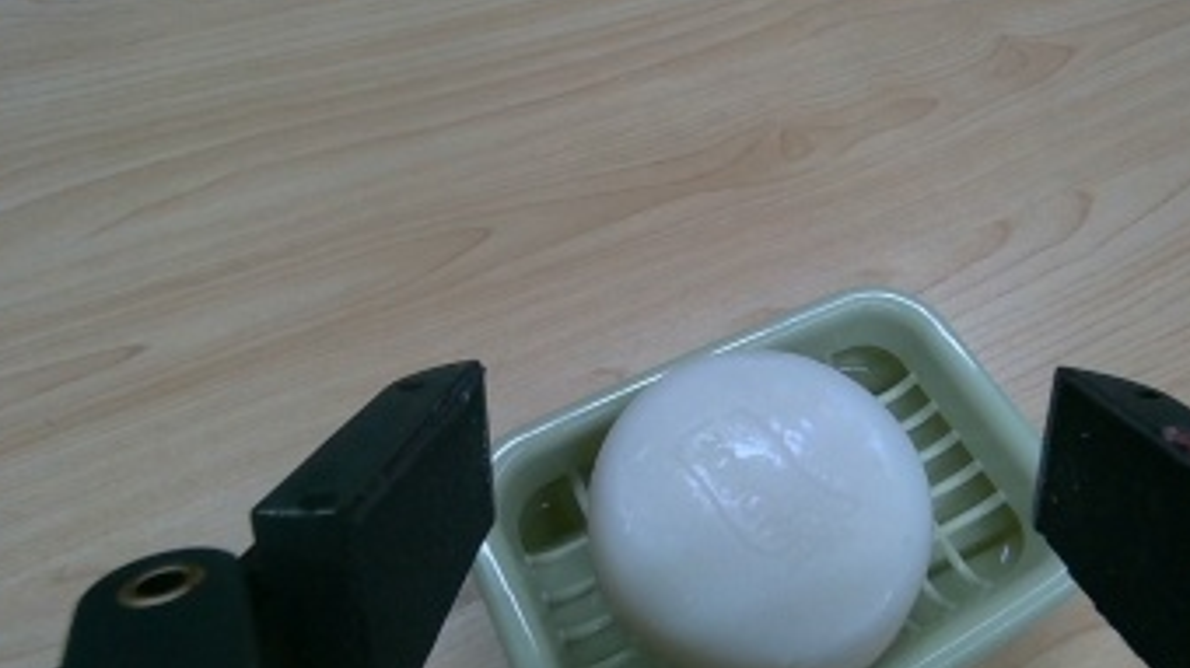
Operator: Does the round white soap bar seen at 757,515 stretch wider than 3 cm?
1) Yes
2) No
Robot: 1)
